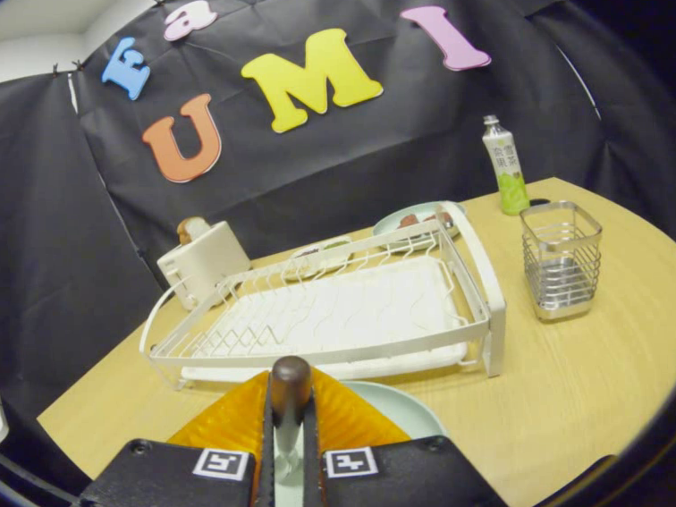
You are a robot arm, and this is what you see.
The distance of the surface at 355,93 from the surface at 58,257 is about 113.0 cm.
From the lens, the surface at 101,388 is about 35.3 cm away.
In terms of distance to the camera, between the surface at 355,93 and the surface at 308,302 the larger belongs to the surface at 355,93.
